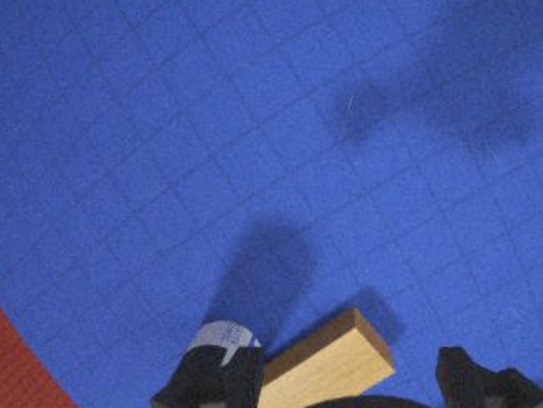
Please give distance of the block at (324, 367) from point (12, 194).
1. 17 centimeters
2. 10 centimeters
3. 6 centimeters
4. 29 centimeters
4. 29 centimeters
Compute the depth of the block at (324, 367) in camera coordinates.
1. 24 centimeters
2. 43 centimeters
1. 24 centimeters
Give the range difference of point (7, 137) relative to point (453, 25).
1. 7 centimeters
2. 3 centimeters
1. 7 centimeters
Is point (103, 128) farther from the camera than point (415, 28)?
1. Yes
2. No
1. Yes
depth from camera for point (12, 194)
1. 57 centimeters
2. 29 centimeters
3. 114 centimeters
2. 29 centimeters
